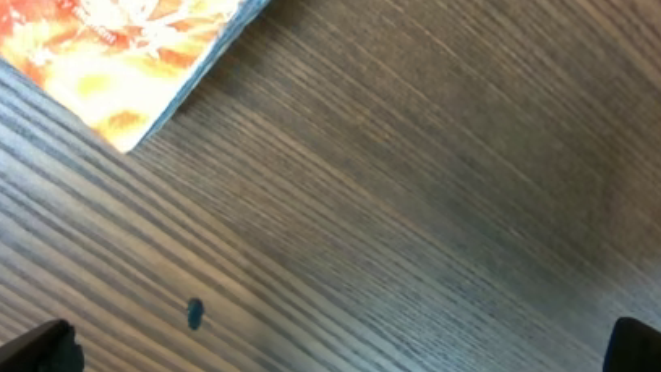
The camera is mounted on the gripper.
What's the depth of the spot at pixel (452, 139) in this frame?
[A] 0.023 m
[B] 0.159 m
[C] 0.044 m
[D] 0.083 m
B
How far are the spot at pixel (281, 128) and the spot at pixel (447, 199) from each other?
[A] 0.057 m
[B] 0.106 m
A
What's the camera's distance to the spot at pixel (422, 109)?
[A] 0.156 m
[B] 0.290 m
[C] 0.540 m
A
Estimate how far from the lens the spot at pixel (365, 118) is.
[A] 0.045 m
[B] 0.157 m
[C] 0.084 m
B
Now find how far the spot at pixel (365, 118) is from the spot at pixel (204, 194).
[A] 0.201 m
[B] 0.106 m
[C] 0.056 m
C
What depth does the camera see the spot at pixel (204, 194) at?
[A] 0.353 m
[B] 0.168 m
B
